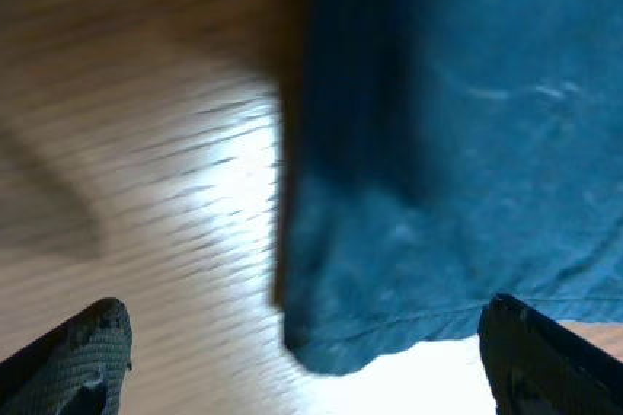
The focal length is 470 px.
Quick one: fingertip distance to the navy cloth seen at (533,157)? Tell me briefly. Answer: 7.3 centimetres away.
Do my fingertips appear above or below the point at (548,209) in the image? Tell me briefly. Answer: The fingertips appear below the point at (548,209) in the image.
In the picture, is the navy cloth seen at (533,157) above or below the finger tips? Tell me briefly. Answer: The navy cloth seen at (533,157) appears above the finger tips in the picture.
